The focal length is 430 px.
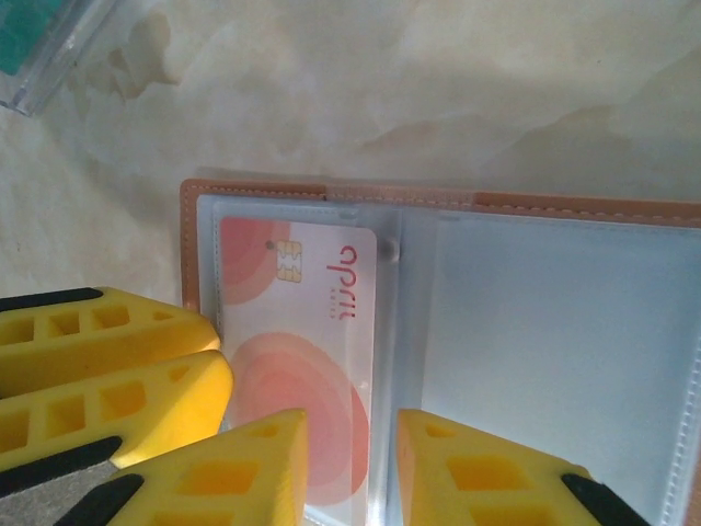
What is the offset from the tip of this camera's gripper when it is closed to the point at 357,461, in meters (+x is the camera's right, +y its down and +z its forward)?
(0.001, 0.018, 0.025)

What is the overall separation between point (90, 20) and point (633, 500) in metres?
0.23

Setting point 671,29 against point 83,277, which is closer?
point 671,29

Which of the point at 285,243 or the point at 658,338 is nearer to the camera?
the point at 658,338

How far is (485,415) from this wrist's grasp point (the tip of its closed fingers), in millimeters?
31

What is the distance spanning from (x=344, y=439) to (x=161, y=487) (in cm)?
6.6

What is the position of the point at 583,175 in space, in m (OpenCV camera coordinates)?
(0.048, -0.019, 0.089)

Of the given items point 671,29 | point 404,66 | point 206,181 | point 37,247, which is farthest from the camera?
point 37,247

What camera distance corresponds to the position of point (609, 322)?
0.08m

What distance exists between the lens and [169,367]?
115 mm

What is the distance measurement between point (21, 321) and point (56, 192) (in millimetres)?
119

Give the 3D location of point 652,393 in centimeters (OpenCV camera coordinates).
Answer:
(5.8, 2.4, 8.2)

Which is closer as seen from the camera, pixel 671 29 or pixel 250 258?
pixel 671 29

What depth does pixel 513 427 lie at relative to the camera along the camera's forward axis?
0.10 m

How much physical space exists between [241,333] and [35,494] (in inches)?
2.52

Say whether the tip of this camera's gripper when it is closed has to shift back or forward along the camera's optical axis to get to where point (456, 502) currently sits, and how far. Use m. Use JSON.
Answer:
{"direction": "back", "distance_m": 0.036}

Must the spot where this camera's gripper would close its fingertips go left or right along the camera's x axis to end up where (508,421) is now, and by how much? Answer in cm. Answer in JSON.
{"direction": "right", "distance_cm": 3.5}

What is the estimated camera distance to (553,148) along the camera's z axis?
0.09 meters

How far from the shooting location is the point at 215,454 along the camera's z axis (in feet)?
0.23

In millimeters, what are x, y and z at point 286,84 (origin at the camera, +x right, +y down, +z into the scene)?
(-19, -54, 127)

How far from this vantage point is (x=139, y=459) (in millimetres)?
96

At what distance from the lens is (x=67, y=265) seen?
217mm

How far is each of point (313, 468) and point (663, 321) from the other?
0.10 m

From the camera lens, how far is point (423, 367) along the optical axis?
0.347 ft

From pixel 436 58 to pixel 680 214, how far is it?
0.06 m

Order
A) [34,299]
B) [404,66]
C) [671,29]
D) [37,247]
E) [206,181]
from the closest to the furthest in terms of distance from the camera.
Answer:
[671,29], [404,66], [34,299], [206,181], [37,247]

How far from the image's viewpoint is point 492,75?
96mm
